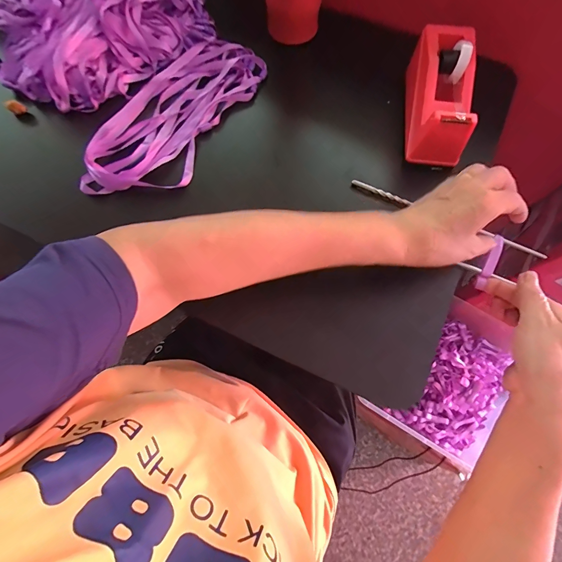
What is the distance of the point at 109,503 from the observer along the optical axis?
0.199 m

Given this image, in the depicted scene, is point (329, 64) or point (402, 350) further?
point (329, 64)

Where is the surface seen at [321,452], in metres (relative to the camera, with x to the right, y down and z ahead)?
(0.060, 0.255, 0.480)

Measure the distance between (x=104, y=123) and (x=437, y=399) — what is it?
76.8 centimetres

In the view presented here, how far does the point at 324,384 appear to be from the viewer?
1.685ft

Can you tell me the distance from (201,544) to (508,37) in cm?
88.2

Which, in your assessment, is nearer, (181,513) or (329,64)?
(181,513)

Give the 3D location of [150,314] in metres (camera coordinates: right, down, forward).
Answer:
(-0.111, 0.028, 0.275)

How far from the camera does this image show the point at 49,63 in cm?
40.1

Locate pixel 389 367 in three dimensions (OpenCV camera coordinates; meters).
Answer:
(0.109, 0.087, 0.326)

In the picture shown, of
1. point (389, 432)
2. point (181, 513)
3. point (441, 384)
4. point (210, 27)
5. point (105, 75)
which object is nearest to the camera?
point (181, 513)

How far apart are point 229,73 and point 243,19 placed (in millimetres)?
238

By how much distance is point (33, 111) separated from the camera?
16.81 inches

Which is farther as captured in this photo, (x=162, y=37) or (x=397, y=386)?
(x=162, y=37)

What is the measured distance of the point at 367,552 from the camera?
900 millimetres

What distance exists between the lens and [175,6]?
0.444 m

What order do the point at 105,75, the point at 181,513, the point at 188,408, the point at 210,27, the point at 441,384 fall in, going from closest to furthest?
the point at 181,513 < the point at 188,408 < the point at 105,75 < the point at 210,27 < the point at 441,384

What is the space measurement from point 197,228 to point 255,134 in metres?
0.250

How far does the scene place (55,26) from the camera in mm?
407

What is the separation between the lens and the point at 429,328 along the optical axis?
12.96 inches

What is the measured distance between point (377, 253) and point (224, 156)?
251 millimetres

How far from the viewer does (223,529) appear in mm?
232

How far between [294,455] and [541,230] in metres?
0.551
